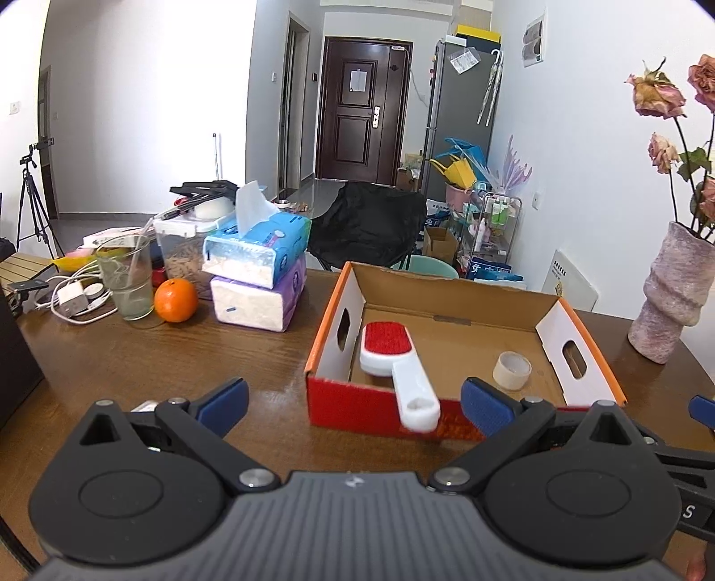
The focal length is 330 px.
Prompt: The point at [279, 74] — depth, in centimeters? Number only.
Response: 263.5

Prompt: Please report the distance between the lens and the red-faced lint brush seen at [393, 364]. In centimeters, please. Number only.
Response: 29.3

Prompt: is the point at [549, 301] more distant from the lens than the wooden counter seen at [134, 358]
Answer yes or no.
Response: Yes

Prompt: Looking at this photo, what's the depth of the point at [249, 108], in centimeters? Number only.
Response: 223.7

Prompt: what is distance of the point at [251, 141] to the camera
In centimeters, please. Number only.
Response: 244.7

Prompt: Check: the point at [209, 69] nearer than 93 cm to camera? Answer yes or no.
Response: No

